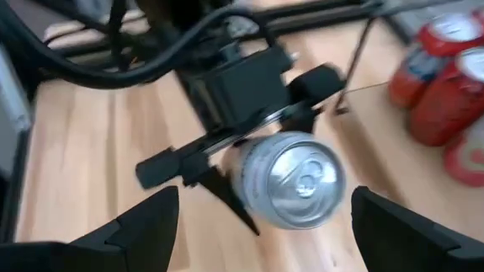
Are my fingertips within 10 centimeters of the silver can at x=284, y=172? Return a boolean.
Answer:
true
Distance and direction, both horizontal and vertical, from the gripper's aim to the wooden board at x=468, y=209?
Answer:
26.9 centimeters right, then 12.6 centimeters down
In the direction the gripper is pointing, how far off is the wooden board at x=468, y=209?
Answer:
19.0 centimeters
